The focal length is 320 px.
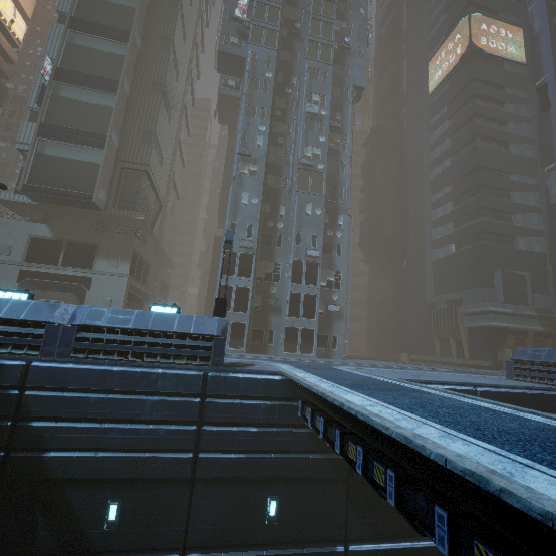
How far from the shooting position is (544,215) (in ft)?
118

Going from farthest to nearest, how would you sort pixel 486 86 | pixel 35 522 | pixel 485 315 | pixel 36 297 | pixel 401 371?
pixel 486 86
pixel 485 315
pixel 36 297
pixel 401 371
pixel 35 522

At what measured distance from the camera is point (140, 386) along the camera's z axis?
1199 centimetres

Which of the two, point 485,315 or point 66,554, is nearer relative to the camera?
point 66,554

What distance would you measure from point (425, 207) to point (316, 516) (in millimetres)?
41782

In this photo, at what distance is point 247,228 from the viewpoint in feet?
94.0

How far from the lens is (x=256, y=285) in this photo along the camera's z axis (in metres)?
29.3

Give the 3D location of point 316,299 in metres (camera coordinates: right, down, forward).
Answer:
(3.51, 1.89, 28.59)

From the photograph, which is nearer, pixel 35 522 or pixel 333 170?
pixel 35 522

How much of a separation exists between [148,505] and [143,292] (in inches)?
1153

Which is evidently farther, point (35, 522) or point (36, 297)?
point (36, 297)

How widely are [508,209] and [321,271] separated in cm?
2376

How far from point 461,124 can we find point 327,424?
1730 inches

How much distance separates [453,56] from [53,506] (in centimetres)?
5921

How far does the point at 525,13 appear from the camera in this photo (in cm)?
4168

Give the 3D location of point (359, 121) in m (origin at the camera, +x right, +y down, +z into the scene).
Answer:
(19.60, -37.23, 74.77)

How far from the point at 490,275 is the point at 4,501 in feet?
130

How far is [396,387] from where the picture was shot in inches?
414

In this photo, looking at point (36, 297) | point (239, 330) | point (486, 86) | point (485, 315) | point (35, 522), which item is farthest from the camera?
point (486, 86)

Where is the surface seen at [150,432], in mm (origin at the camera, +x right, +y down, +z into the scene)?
(-4527, 5470, 11796)

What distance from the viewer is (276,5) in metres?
33.3

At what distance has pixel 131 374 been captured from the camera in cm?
1202

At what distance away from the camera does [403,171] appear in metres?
46.5
